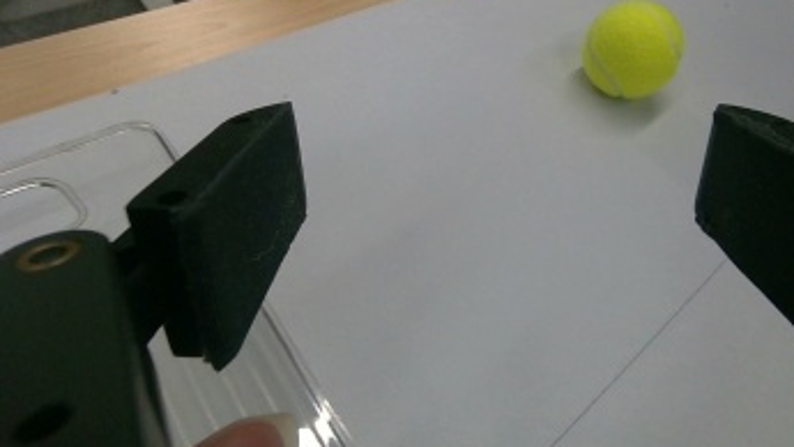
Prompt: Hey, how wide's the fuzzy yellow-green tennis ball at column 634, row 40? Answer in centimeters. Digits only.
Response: 6.3

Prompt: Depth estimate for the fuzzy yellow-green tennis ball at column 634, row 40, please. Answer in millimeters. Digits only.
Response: 317

